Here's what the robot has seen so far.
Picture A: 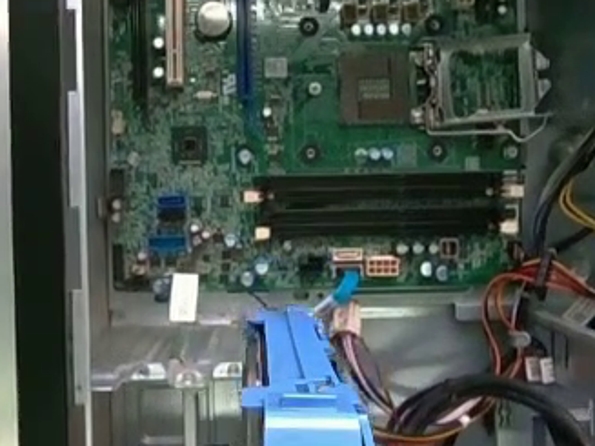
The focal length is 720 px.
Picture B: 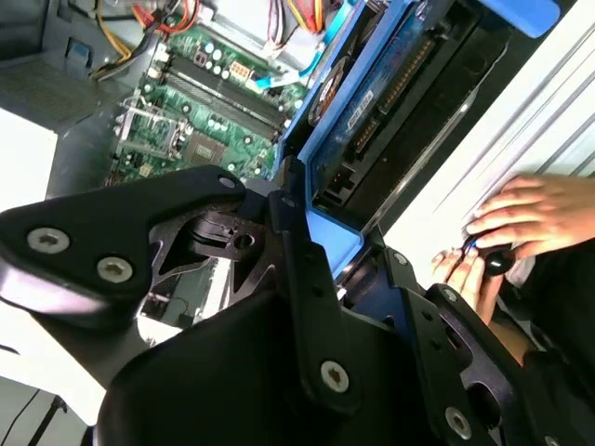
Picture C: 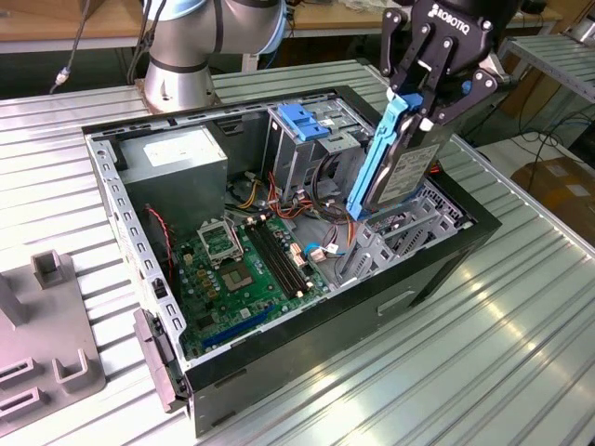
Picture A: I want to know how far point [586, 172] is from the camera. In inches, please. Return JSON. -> {"value_in": 17.6}
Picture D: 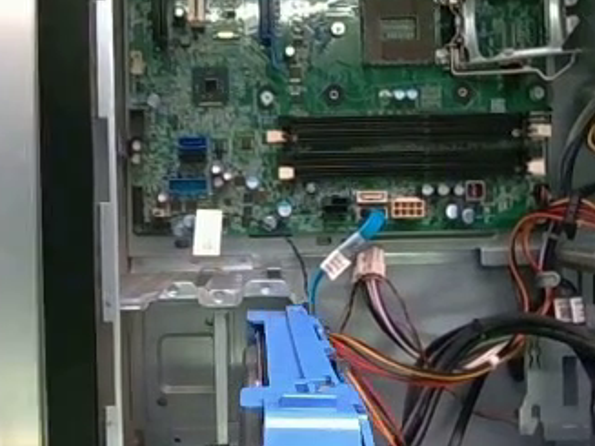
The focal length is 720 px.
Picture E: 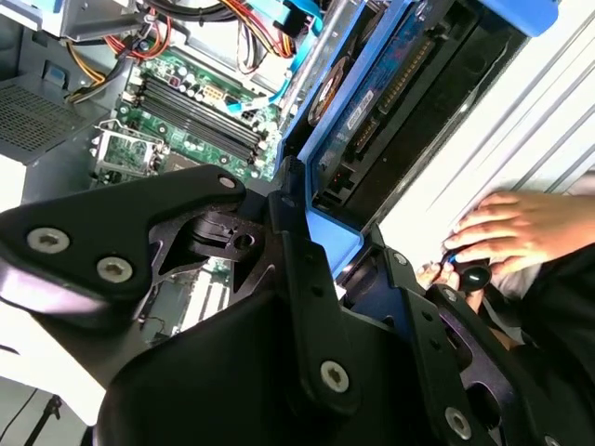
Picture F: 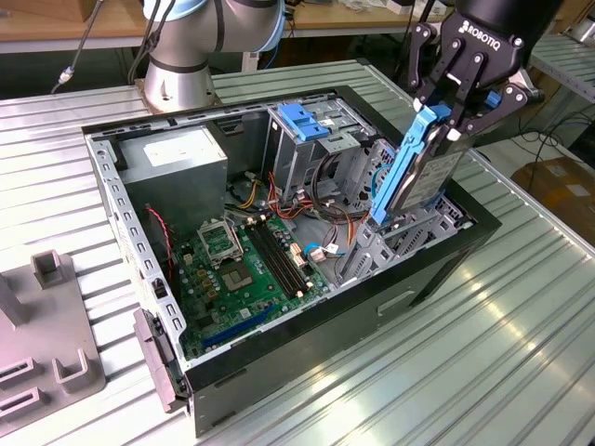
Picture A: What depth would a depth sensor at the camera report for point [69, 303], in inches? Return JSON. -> {"value_in": 10.7}
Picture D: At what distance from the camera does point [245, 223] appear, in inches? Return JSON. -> {"value_in": 16.4}
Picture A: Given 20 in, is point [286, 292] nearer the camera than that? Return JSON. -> {"value": true}
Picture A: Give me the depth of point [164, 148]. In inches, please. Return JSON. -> {"value_in": 16.6}
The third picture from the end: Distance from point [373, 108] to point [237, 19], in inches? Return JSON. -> {"value_in": 3.7}
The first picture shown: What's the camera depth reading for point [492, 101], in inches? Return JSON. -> {"value_in": 16.9}
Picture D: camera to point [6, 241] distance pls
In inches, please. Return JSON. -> {"value_in": 16.9}
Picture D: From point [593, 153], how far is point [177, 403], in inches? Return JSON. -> {"value_in": 11.4}
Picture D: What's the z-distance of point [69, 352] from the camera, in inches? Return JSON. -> {"value_in": 10.2}
